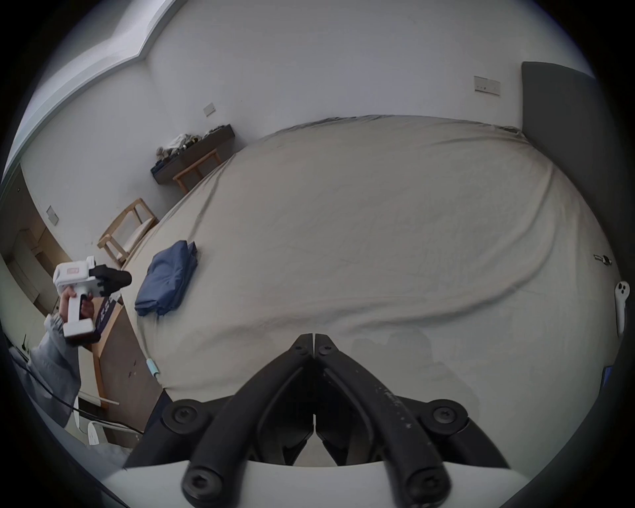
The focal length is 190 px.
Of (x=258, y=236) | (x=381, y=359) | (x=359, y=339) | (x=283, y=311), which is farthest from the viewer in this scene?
(x=258, y=236)

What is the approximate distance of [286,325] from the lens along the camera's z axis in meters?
0.262

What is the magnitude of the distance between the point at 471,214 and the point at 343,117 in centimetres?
110.5

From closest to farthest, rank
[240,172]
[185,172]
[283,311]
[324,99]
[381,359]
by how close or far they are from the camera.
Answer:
[381,359], [283,311], [240,172], [324,99], [185,172]

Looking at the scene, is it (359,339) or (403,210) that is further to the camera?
(403,210)

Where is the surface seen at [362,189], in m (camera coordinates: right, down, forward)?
(0.109, -0.157, 0.426)

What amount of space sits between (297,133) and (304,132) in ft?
0.201

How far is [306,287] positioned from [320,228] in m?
0.137

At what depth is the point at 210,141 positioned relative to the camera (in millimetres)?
1272

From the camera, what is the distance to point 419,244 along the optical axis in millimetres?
284

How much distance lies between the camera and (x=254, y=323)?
277 millimetres

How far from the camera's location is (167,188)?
1.711 m

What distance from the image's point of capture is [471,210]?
0.960 ft

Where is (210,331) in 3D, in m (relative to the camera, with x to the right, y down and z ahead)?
(-0.192, 0.138, 0.284)

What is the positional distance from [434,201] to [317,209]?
264 millimetres

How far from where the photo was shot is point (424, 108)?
74.5cm

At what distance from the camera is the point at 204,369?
0.766 ft

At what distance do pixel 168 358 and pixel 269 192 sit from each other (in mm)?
524

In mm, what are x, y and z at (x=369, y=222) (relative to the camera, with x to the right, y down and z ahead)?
(101, -62, 350)

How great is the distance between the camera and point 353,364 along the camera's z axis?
0.074m

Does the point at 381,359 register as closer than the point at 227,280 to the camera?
Yes

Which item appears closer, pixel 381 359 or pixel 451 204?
pixel 381 359

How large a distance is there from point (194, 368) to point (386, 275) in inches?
14.05
